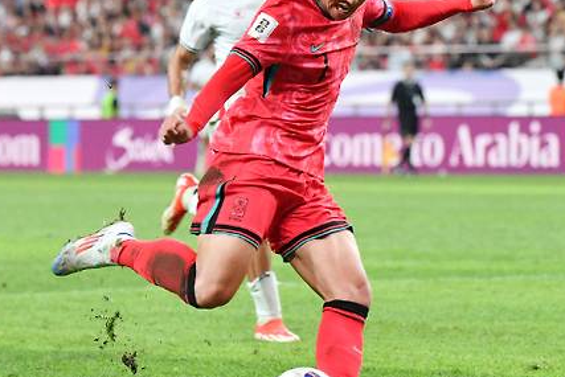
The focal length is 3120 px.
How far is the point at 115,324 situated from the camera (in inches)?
780

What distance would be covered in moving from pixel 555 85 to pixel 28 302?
3808 cm

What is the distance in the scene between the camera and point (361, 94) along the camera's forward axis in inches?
2532

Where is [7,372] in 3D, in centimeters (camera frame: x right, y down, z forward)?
(-138, 92, 1563)

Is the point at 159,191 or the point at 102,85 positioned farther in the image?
the point at 102,85

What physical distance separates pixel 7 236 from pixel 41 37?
4268 cm

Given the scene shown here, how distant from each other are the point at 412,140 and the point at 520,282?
117 feet

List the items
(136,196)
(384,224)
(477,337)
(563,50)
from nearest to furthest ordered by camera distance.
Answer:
(477,337), (384,224), (136,196), (563,50)

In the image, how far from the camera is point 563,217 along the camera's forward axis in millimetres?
37552

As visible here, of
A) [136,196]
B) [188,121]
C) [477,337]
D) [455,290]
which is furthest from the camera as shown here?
[136,196]

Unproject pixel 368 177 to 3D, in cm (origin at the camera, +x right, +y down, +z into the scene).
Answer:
(164, -20, 5940)

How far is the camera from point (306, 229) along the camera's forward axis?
508 inches

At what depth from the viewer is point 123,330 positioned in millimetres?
19147

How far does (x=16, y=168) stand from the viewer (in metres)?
68.0

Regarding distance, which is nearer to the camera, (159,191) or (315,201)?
(315,201)

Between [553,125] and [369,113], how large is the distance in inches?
308

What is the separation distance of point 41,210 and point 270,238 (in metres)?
28.1

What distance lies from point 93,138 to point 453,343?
49341 mm

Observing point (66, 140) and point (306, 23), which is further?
point (66, 140)

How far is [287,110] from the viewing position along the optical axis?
511 inches

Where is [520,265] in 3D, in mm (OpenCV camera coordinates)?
(2067, 666, 27104)

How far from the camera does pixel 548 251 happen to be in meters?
29.4

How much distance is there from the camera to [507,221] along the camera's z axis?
36.8m
